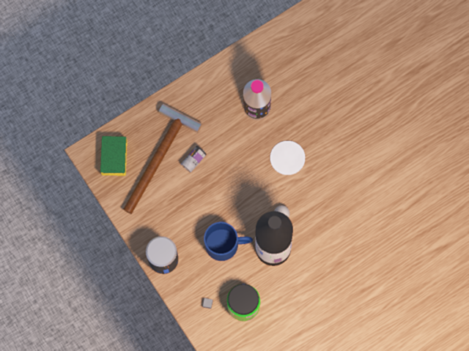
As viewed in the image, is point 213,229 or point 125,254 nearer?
point 213,229

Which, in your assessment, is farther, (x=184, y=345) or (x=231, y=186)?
(x=184, y=345)

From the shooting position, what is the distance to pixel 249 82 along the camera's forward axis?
409.4cm

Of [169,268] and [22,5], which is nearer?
[169,268]

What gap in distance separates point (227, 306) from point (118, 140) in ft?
1.644

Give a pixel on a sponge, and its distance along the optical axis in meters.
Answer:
[113, 156], 4.167 meters

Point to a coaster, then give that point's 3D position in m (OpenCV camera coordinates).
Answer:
(287, 158), at (0.133, -0.043, 4.189)

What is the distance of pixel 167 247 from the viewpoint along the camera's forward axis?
4.031m

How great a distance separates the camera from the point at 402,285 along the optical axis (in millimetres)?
4114

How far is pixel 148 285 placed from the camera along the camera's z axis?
4817 millimetres

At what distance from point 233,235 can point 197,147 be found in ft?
0.782

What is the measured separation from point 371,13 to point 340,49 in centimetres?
12.6

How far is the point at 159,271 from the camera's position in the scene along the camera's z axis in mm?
4095

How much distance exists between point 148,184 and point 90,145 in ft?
0.592

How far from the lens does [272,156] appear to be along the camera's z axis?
4190 mm

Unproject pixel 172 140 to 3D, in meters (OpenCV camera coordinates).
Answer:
(-0.154, -0.087, 4.188)

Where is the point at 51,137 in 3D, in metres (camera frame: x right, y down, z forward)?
(-0.536, -0.113, 4.925)

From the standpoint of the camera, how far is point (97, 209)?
487.2 centimetres

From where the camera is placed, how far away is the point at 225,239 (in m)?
4.142
